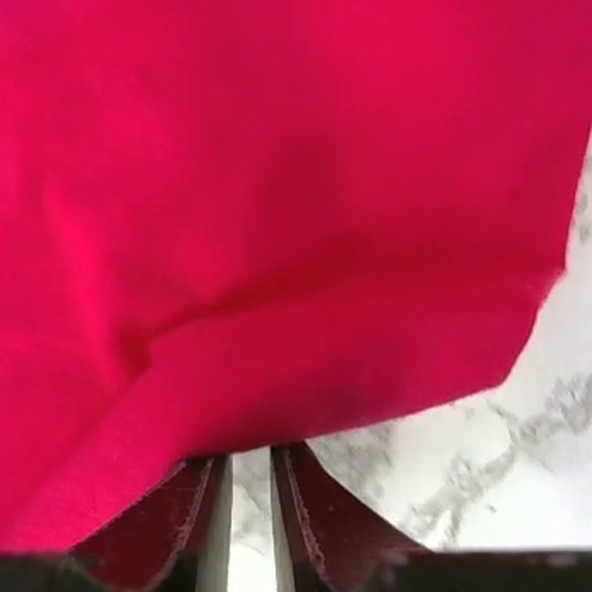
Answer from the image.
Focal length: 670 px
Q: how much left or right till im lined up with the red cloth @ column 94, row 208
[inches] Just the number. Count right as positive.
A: -1.3
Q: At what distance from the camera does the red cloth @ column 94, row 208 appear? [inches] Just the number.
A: 5.6
